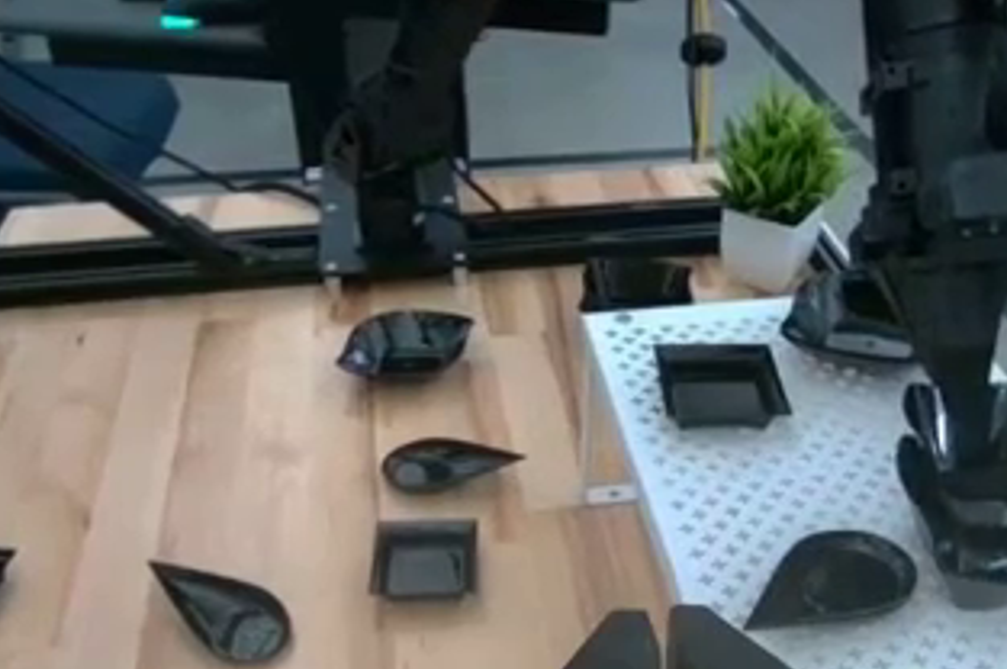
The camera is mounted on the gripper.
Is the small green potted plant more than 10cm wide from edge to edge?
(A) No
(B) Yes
(A)
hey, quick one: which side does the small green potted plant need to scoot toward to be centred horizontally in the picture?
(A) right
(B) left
(B)
